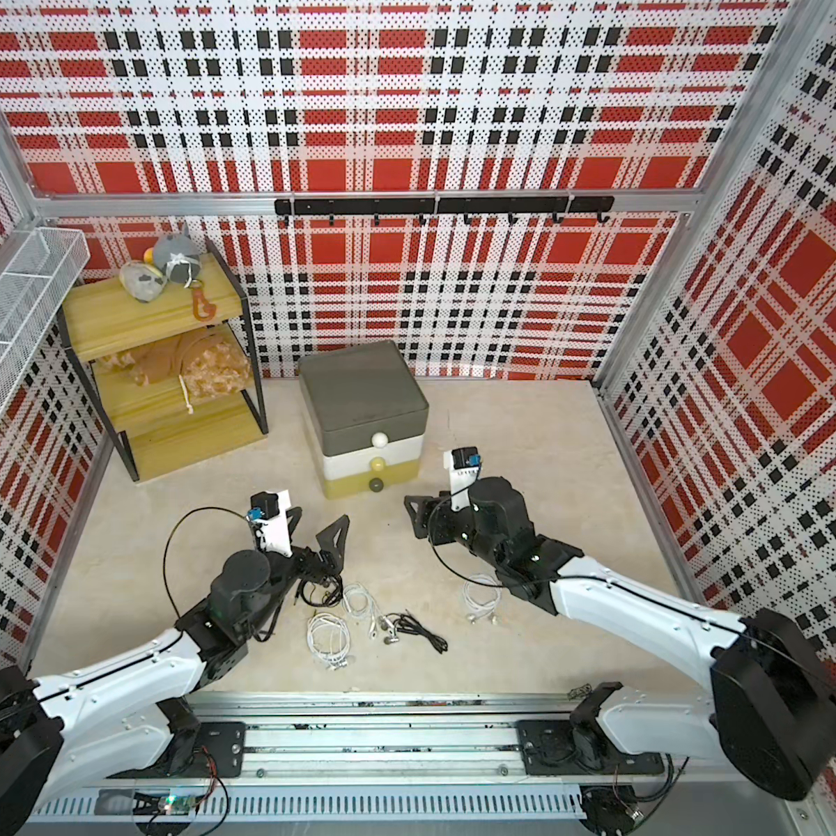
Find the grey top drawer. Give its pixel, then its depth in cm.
(361, 395), 92.4 cm
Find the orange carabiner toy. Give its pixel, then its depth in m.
(204, 311), 0.868 m
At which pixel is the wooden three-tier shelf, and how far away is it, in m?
(163, 370), 0.917 m
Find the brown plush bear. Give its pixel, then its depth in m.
(211, 364), 0.900 m
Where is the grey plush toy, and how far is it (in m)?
(178, 258), 0.876 m
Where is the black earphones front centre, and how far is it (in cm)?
(404, 624), 86.6 cm
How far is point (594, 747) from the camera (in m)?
0.651
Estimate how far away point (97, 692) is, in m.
0.484
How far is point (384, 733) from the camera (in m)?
0.809
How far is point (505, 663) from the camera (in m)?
0.835
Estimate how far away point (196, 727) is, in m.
0.680
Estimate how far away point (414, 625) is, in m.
0.863
